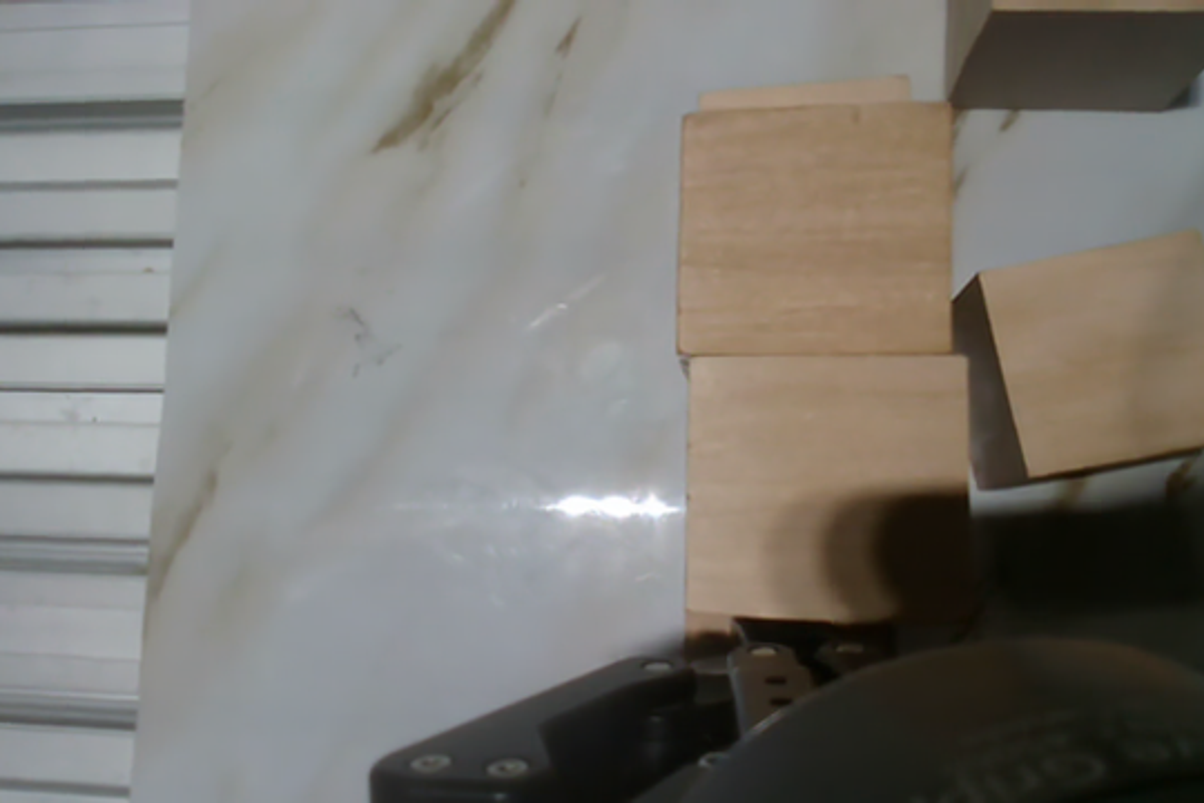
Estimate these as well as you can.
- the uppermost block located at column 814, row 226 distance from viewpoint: 188 mm
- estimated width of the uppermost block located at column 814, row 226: 49 mm
